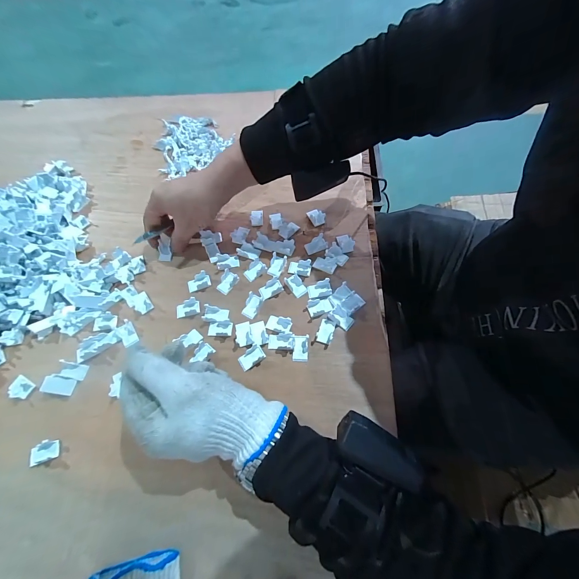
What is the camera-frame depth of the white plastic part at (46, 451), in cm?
29.1
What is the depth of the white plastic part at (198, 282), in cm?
36.9
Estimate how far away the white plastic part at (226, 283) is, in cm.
36.8
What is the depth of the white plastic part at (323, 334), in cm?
33.2
